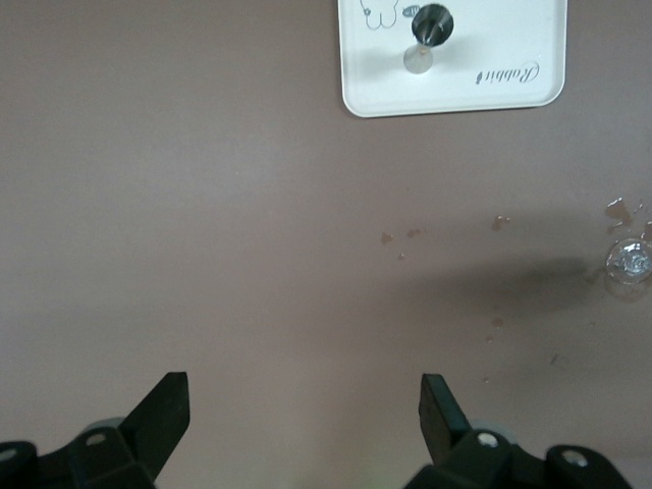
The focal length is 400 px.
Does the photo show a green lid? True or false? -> false
